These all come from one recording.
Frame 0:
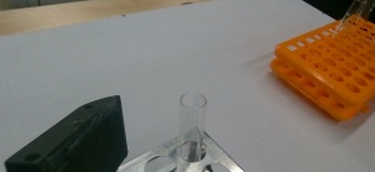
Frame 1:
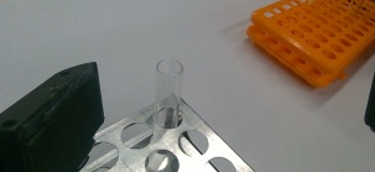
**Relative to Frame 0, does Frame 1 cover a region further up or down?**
down

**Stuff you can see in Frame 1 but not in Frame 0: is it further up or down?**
down

